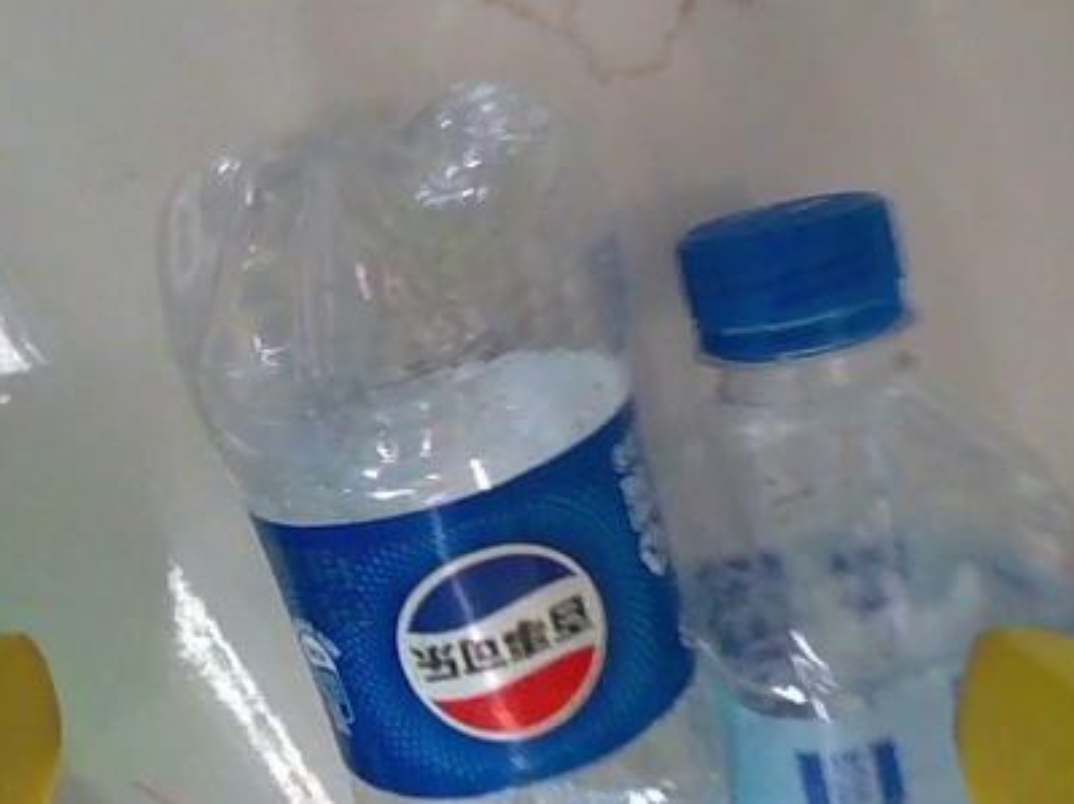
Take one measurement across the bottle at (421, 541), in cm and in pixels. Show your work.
Real size ≈ 5.2 cm
Endpoints: (275, 571), (655, 495)
Size in pixels = sqrt((655 - 275)^2 + (571 - 495)^2) = 388 px
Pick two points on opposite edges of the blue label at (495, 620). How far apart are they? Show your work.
Real size ≈ 4.9 cm
Endpoints: (316, 677), (668, 566)
Size in pixels = sqrt((668 - 316)^2 + (677 - 566)^2) = 369 px
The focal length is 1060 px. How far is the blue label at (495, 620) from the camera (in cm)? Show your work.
Depth = focal length * real size / size in pixels = 1060 * 4.9 / 369 = 14.1 cm
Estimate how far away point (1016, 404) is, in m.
0.197
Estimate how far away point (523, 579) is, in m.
0.130
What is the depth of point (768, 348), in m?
0.149
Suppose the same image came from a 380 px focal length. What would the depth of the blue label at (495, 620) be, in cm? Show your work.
Depth = focal length * real size / size in pixels = 380 * 4.9 / 369 = 5.0 cm
